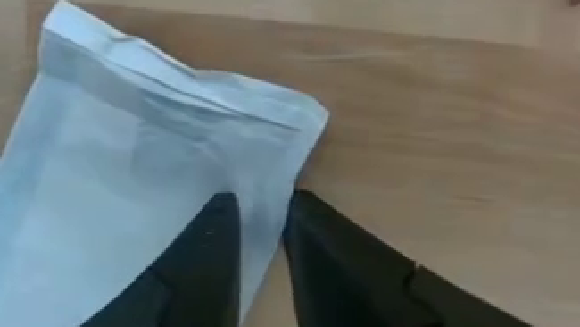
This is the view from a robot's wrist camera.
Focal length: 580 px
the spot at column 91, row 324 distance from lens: 6.1 centimetres.
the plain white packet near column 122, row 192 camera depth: 10.8 centimetres.
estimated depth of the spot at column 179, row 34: 10.2 centimetres.
